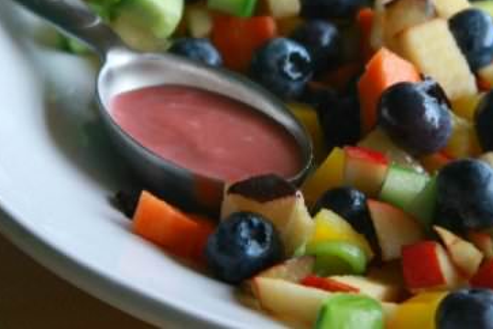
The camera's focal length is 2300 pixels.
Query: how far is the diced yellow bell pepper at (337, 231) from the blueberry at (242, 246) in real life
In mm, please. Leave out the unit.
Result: 19
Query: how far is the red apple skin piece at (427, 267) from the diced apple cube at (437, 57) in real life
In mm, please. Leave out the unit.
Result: 70
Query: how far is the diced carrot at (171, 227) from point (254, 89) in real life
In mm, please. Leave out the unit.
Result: 47
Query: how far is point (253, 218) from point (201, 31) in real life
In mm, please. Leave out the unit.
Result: 86
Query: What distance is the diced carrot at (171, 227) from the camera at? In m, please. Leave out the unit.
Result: 0.423
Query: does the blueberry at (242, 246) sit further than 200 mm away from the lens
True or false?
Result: true
